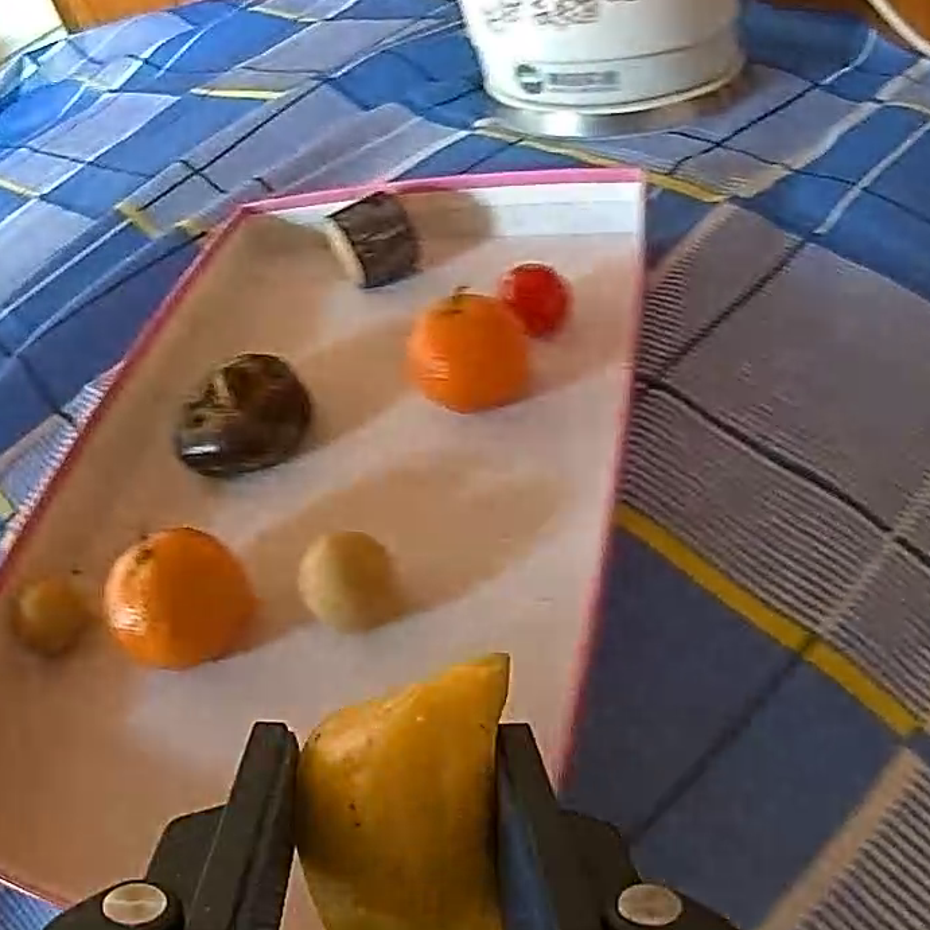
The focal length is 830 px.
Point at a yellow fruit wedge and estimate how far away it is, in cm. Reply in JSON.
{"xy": [395, 804], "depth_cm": 9.9}
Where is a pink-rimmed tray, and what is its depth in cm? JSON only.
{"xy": [43, 773], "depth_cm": 23.1}
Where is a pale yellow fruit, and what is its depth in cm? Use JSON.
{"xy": [350, 584], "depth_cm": 21.7}
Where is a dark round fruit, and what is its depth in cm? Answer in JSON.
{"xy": [245, 420], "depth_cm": 27.0}
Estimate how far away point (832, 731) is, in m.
0.18
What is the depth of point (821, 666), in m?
0.19
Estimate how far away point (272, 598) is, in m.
0.25
